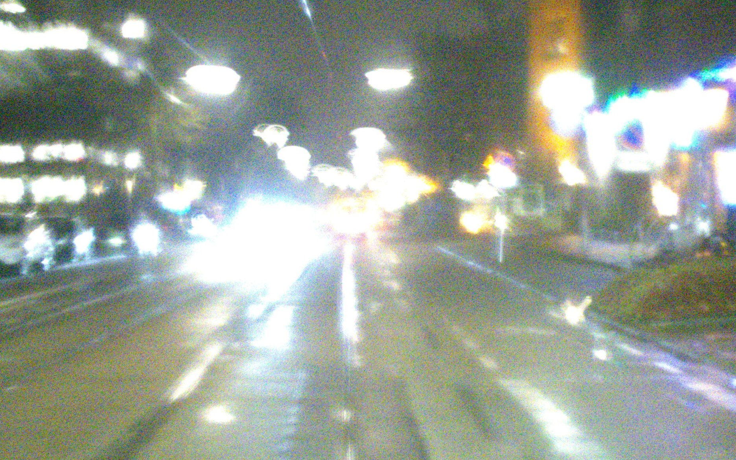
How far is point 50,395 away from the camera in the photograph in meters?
11.8

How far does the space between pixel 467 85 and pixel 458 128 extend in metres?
1.29

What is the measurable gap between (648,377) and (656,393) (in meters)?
1.45

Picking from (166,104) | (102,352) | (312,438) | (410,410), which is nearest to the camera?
(312,438)

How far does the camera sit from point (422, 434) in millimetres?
9906

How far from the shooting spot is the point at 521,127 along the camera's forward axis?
40.1m

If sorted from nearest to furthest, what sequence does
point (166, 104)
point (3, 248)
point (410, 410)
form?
point (410, 410), point (3, 248), point (166, 104)

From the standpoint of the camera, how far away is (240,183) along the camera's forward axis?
72.7 meters

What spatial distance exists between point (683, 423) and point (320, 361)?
4989 mm

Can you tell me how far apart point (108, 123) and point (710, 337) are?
110 feet

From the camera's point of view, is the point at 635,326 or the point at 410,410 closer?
the point at 410,410

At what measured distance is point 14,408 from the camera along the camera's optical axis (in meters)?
11.2

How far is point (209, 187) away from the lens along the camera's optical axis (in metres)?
72.4

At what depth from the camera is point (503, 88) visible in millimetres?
40001

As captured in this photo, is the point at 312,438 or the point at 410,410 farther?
the point at 410,410

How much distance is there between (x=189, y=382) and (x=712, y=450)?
5176 millimetres

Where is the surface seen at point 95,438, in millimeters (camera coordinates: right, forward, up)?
(-1934, 9591, -1465)

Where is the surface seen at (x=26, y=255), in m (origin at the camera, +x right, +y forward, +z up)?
(-8.87, 35.11, -0.65)

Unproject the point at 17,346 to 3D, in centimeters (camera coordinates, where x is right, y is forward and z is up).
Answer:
(-416, 1610, -137)

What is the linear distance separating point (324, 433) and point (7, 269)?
87.9 feet

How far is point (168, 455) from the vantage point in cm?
899

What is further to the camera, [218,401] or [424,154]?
[424,154]

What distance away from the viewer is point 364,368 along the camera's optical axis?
14042 millimetres
